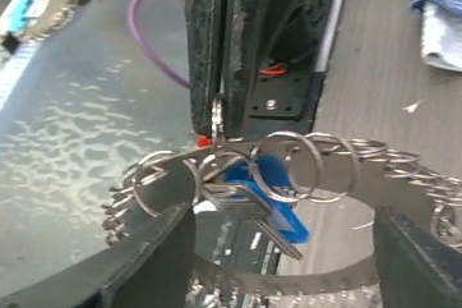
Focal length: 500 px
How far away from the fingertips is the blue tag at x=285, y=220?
The blue tag at x=285, y=220 is 10 mm away.

